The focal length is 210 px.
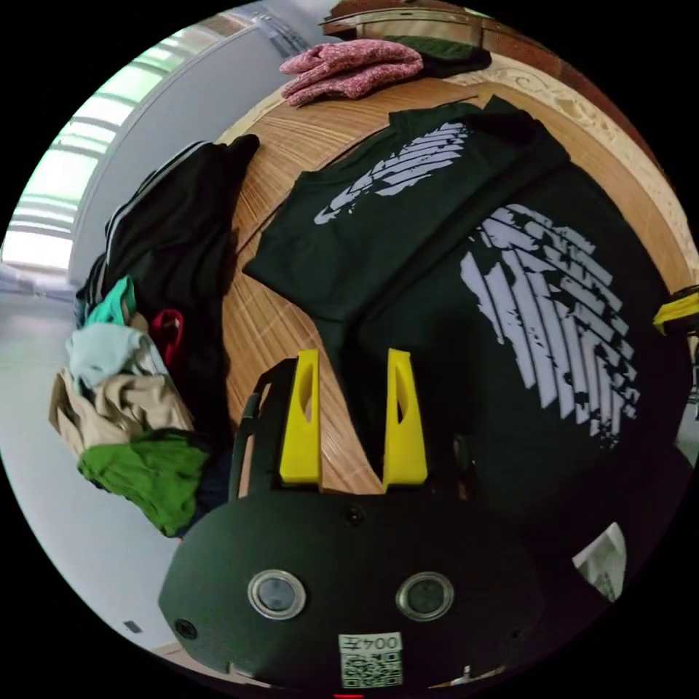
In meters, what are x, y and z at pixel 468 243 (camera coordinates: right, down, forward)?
(0.129, -0.127, 0.187)

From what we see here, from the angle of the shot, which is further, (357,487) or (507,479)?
(357,487)

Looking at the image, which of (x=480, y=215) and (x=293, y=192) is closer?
(x=480, y=215)

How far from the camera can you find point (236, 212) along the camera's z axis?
0.337 m

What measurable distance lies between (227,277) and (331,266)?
234 mm

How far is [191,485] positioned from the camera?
0.787ft

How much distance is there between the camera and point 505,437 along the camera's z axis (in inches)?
6.83

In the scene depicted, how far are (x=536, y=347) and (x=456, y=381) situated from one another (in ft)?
0.320

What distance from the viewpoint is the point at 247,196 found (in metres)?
0.329

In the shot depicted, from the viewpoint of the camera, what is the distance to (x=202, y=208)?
0.918ft

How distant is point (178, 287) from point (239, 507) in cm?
39.1

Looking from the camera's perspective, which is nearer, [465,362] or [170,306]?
[465,362]

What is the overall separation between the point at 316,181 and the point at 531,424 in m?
0.432

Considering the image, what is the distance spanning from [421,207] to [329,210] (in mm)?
125

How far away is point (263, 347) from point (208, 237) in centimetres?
24.7

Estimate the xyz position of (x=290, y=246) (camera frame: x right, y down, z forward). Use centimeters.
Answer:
(-8.6, -15.4, 25.4)

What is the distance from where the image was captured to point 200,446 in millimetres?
245

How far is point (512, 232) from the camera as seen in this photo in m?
0.165

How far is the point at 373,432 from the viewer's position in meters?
0.229

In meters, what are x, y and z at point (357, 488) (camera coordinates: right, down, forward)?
(0.007, 0.168, 0.235)

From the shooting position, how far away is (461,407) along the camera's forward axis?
195 mm
